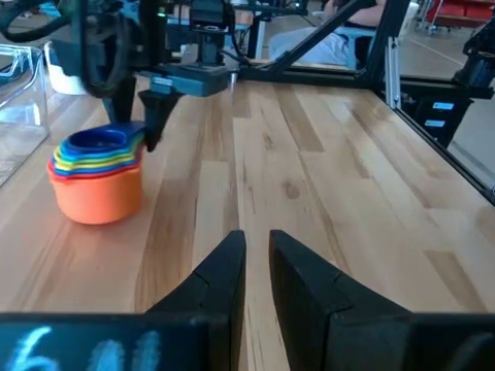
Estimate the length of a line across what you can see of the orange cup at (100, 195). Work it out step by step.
Actual size ≈ 7.5 cm
Opposite edges: (56, 195), (141, 195)
Apparent size = 141 - 56 = 85 px
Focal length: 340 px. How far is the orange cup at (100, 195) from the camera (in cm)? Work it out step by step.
Depth = focal length * actual size / apparent size = 340 * 7.5 / 85 = 30.0 cm
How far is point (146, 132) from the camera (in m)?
0.343
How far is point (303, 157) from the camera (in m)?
0.470
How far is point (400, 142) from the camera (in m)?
0.535
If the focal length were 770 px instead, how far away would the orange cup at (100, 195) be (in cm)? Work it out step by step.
Depth = focal length * actual size / apparent size = 770 * 7.5 / 85 = 67.9 cm
